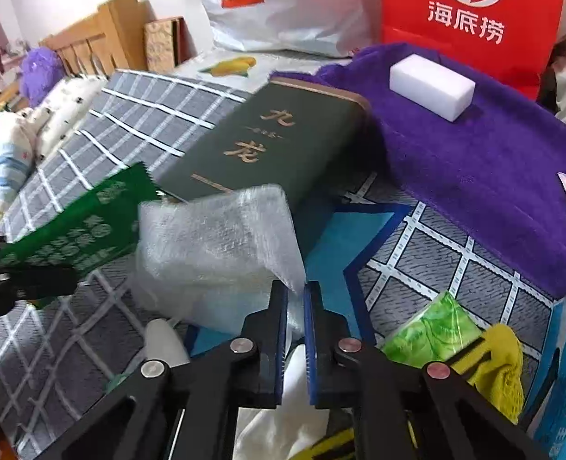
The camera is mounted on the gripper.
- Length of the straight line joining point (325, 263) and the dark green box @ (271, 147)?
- 7.5 cm
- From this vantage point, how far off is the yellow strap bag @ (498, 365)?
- 7.9 cm
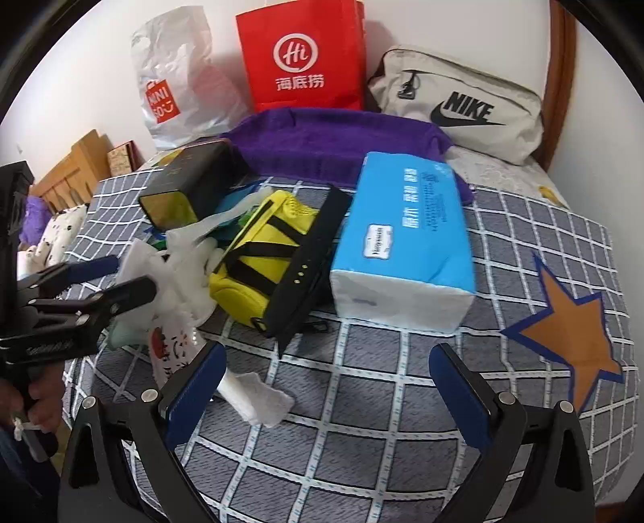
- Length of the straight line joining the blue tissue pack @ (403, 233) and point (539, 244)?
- 21.2 cm
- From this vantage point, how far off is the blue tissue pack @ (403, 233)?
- 14.7 cm
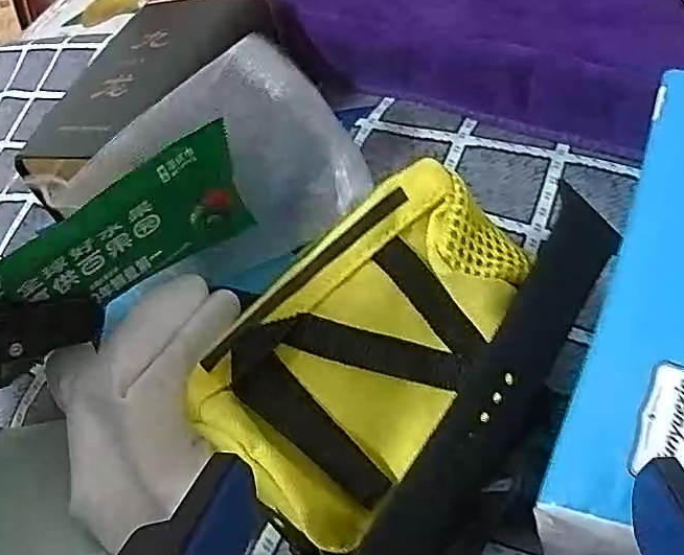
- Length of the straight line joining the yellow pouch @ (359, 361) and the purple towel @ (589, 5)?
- 24.8 cm
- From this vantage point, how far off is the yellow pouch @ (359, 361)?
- 17.6 cm
